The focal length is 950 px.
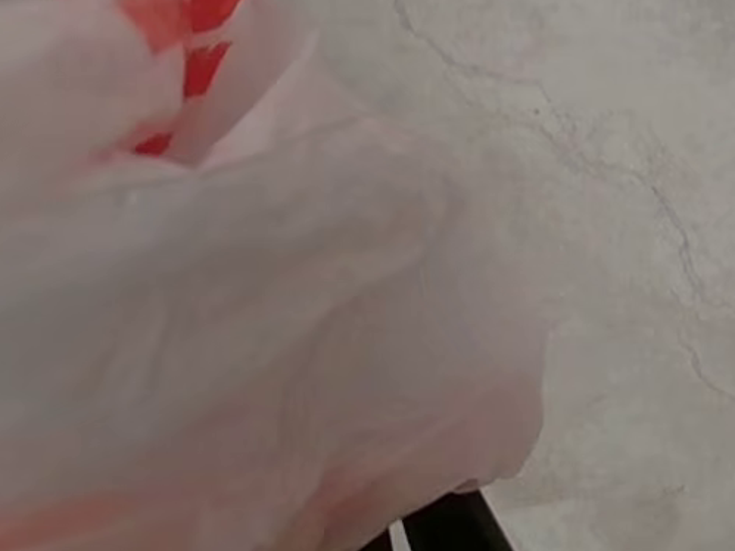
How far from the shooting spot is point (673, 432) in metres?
0.335

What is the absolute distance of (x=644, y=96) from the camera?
0.306 metres

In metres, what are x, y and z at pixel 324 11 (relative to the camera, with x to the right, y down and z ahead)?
(-0.014, -0.080, 0.298)

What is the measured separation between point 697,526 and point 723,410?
44mm

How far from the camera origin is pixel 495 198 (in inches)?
12.44

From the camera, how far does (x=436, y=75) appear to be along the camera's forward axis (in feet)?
1.002

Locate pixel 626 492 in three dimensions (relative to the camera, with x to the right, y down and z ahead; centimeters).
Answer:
(8.9, 7.6, 34.1)

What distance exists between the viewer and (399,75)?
1.002 feet

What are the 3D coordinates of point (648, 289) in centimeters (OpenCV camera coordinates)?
(9.0, 0.5, 32.4)

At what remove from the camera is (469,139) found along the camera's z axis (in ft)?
1.020

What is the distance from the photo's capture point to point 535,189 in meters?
0.315

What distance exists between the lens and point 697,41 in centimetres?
30.1

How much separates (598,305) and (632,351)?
0.020 metres

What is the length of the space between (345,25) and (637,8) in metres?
0.085

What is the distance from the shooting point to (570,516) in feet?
1.128
